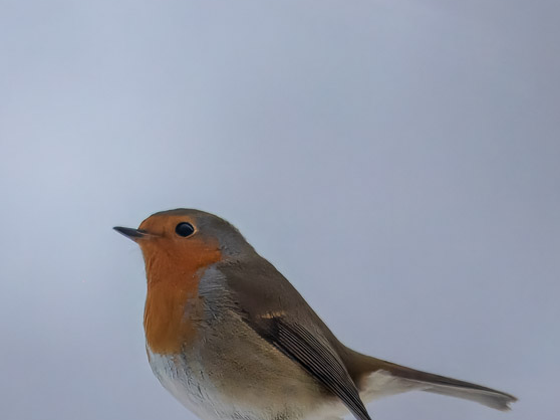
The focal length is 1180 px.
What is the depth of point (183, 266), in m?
0.366
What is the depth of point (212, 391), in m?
0.350
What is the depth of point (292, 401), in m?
0.357
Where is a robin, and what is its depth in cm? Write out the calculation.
Pixel: (259, 342)
Opposite edges: (114, 227), (509, 408)
Size in pixels = sqrt((509 - 114)^2 + (408 - 227)^2) = 434 px
Real size: about 13.3 cm
Depth = focal length * real size / size in pixels = 1180 * 13.3 / 434 = 36.2 cm
